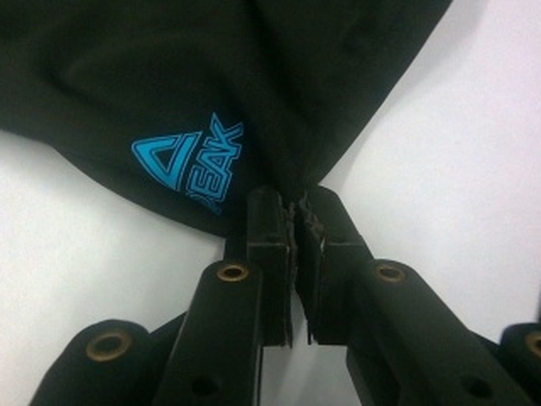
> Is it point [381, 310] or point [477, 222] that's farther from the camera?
point [477, 222]
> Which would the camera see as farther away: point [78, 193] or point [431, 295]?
point [78, 193]
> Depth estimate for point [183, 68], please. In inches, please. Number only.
4.6
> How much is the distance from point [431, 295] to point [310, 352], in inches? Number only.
2.1
